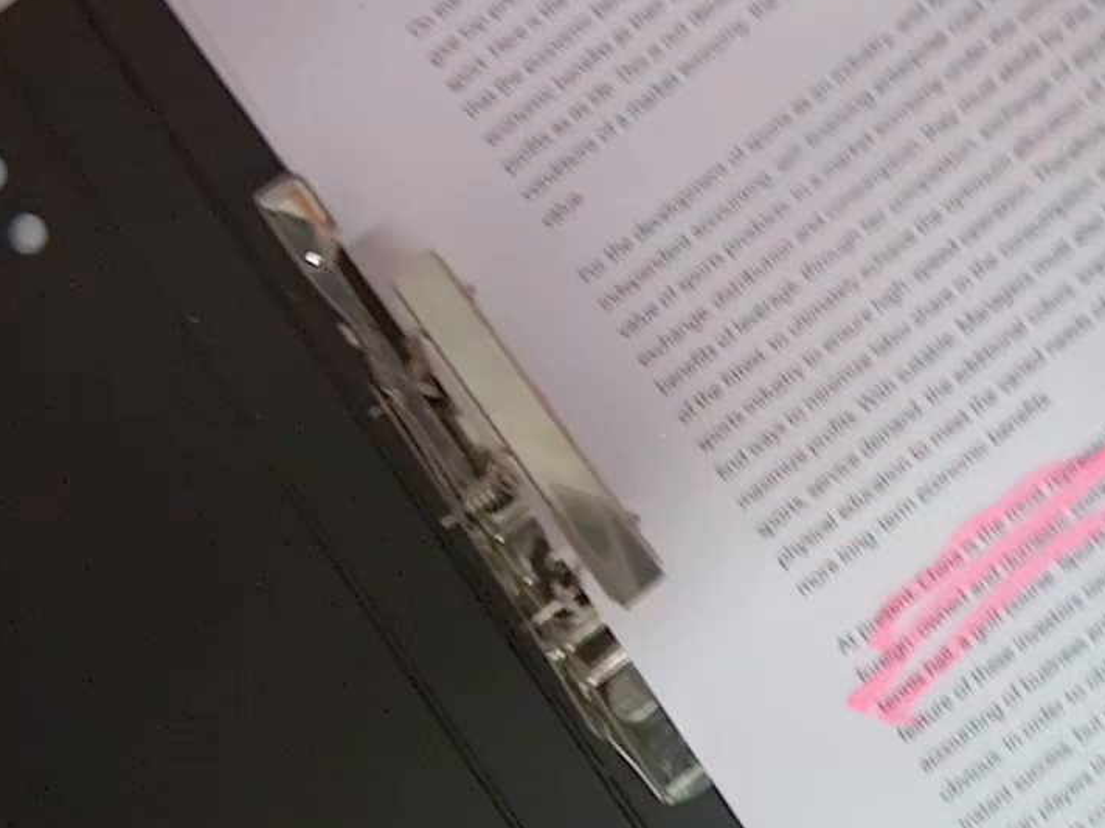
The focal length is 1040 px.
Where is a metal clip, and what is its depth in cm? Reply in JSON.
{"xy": [508, 470], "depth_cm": 20.5}
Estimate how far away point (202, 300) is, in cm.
21.3
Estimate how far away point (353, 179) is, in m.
0.21
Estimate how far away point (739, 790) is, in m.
0.20
